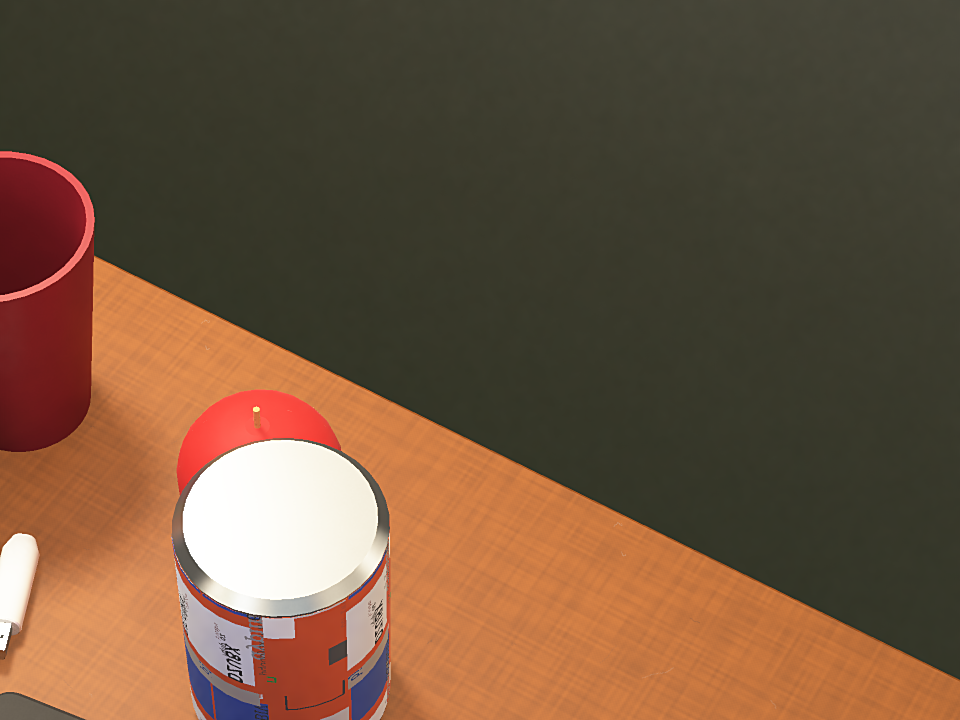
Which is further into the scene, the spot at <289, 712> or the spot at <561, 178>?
spot at <561, 178>
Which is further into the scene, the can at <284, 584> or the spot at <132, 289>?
spot at <132, 289>
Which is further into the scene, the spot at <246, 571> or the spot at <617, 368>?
spot at <617, 368>
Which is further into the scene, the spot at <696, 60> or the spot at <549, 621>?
spot at <696, 60>
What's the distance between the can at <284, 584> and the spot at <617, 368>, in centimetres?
70.0
